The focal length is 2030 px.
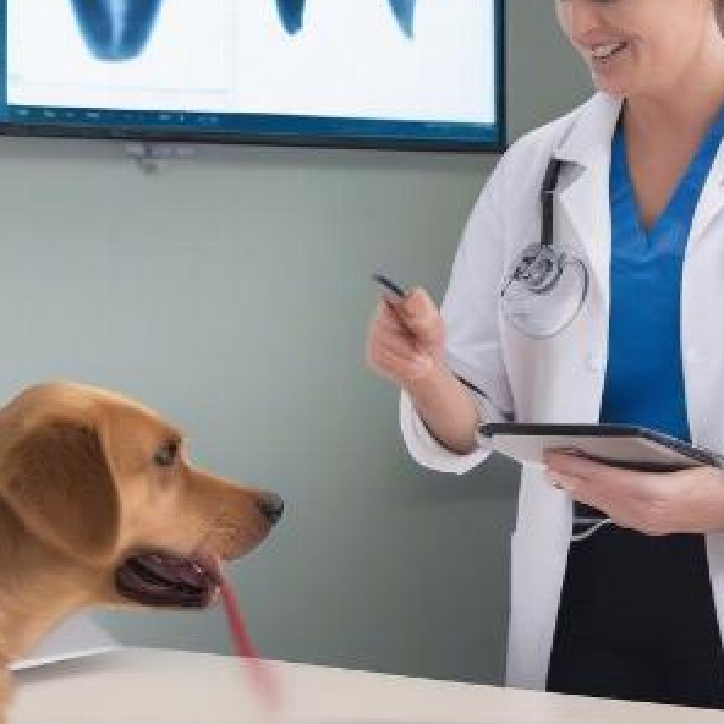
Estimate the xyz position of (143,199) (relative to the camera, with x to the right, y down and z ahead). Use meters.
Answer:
(-0.35, -0.26, 3.26)

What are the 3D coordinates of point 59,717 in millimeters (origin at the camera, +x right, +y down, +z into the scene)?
(-265, 313, 1776)

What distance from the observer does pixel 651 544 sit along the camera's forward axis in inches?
86.2

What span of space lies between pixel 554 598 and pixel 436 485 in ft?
4.89

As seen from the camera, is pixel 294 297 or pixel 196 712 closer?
pixel 196 712

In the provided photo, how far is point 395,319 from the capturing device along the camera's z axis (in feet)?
7.16

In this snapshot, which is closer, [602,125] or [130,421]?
[130,421]

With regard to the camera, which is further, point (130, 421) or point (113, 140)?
point (113, 140)

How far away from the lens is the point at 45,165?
3.13 metres

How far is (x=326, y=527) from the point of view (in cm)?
356

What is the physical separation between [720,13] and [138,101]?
0.97 m

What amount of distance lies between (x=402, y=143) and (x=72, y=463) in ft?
6.62

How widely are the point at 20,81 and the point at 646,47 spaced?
102cm

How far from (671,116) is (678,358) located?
0.30 metres

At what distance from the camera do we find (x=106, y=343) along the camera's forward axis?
10.6ft

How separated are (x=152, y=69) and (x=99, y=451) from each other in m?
1.74

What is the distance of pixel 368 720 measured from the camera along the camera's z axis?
1.75 metres

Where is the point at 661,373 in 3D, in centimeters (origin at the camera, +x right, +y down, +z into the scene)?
(33, 1, 224)

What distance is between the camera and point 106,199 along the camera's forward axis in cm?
321

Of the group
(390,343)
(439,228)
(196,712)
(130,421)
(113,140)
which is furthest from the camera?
(439,228)

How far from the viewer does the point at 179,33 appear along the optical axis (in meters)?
3.07

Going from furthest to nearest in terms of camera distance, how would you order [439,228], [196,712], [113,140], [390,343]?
[439,228] > [113,140] > [390,343] > [196,712]

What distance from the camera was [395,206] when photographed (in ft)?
12.0
